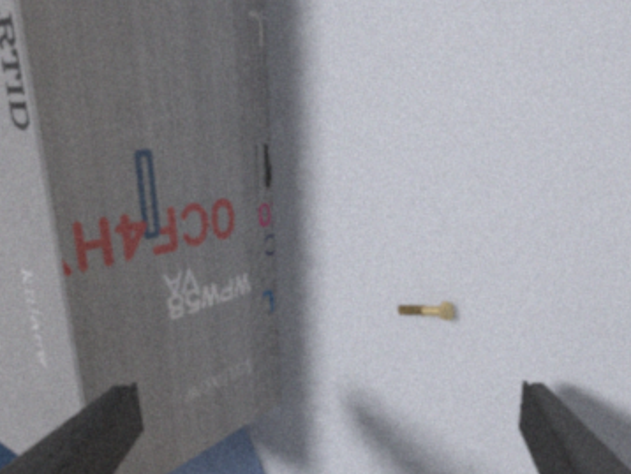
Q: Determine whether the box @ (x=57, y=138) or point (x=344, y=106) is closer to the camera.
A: the box @ (x=57, y=138)
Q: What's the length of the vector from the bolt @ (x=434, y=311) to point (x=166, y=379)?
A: ~7.5 centimetres
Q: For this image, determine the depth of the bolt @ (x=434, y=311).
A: ~13.8 centimetres
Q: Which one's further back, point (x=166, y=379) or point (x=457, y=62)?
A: point (x=166, y=379)
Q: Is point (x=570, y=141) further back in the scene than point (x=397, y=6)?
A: no
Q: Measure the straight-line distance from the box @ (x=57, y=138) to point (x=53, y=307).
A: ~3.8 centimetres
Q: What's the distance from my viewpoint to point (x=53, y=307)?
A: ~13.0 centimetres
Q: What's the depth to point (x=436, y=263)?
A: ~14.0 centimetres
